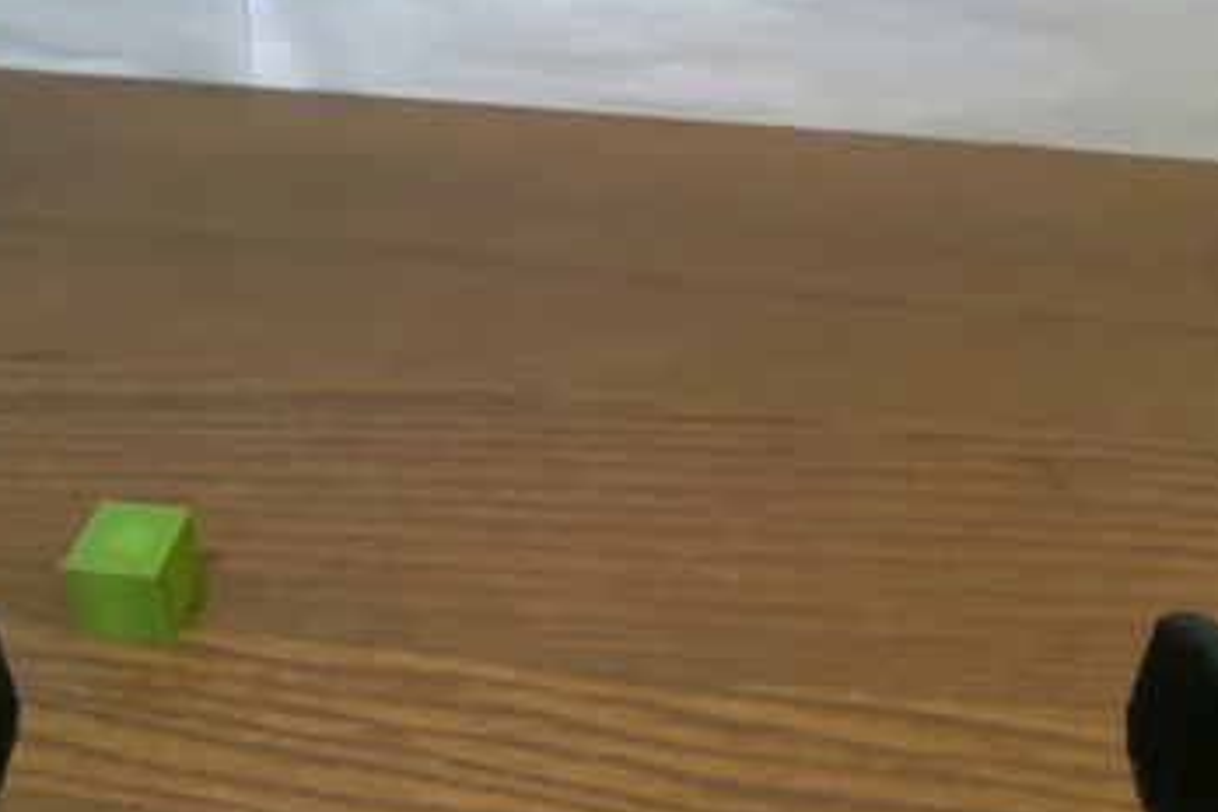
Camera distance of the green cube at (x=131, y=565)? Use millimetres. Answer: roughly 302 mm
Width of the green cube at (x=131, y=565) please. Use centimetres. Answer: roughly 3.5 cm
